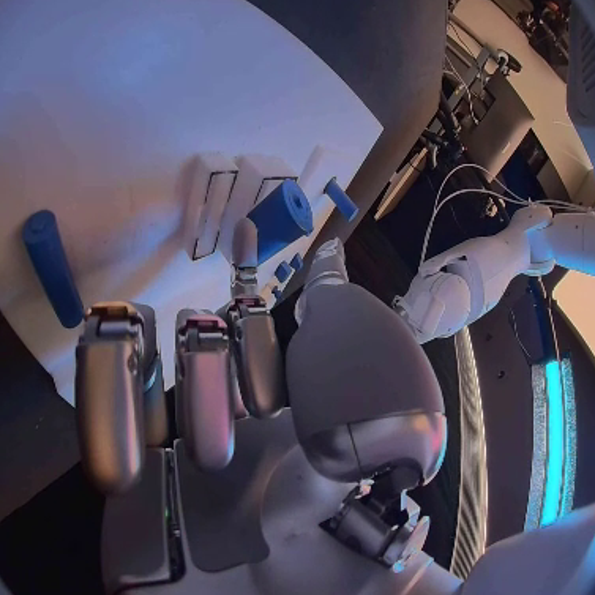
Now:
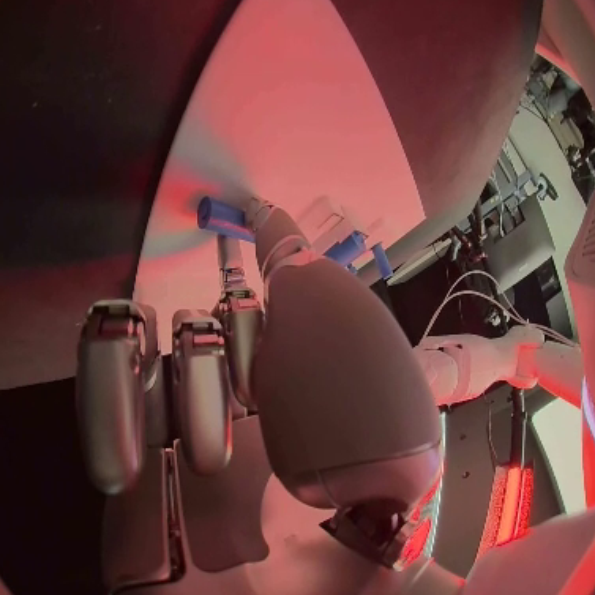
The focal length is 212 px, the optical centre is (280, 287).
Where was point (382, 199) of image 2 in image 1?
[305, 122]
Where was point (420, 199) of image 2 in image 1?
[365, 106]
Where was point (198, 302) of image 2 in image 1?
hidden
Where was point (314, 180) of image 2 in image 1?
[162, 146]
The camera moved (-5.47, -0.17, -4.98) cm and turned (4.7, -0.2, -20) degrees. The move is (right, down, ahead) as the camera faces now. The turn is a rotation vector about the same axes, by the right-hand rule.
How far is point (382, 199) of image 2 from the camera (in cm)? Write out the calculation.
Match in image 1: (305, 122)
Lens distortion: too large to triangulate
Depth by eye ≈ 19.1 cm
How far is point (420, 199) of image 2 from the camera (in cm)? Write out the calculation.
Match in image 1: (365, 106)
Lens distortion: too large to triangulate
Depth by eye ≈ 23.6 cm
